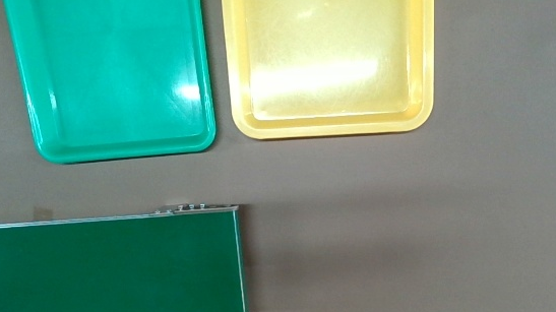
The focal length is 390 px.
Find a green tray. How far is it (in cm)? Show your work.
Pixel: (109, 40)
Edge pixels: (18, 68), (205, 46)
Apparent size = √((205 - 18)² + (68 - 46)²) = 188 px
Physical size ≈ 25.3 cm
Distance = focal length · physical size / apparent size = 390 · 25.3 / 188 = 52.5 cm
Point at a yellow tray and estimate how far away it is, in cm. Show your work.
Pixel: (330, 43)
Edge pixels: (227, 52), (432, 52)
Apparent size = 432 - 227 = 205 px
Physical size ≈ 26.6 cm
Distance = focal length · physical size / apparent size = 390 · 26.6 / 205 = 50.6 cm
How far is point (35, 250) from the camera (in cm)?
52.0
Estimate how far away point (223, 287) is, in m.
0.527
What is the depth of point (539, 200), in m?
0.561
